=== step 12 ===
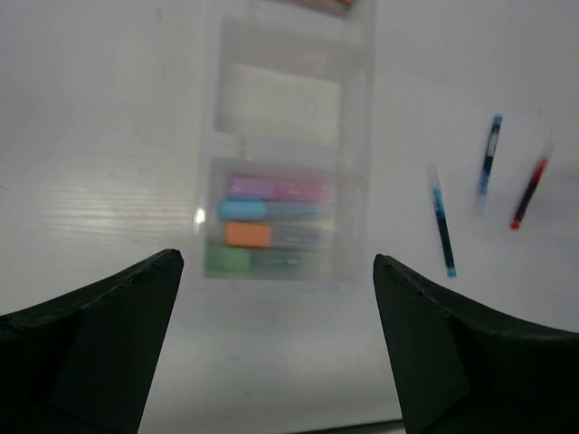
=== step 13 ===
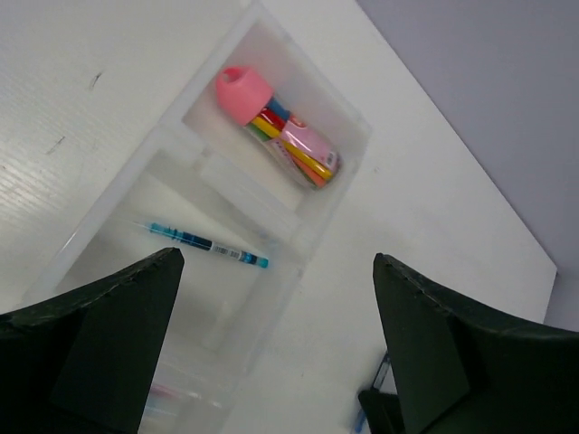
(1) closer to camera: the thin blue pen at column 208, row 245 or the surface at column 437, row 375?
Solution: surface at column 437, row 375
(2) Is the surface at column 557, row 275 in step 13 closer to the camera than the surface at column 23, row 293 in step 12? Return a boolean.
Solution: false
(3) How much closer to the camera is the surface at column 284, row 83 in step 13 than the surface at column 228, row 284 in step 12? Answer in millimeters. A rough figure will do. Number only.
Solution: 66
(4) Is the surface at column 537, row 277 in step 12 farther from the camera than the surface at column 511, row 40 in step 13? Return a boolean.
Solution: true
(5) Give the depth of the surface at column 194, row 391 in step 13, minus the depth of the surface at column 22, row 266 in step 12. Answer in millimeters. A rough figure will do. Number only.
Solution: -86
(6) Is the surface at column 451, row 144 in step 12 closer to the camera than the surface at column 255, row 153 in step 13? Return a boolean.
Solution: false
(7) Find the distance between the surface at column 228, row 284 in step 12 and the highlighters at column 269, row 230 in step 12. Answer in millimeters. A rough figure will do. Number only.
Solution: 71
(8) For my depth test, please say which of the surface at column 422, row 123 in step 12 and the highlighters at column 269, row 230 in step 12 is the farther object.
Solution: surface at column 422, row 123 in step 12
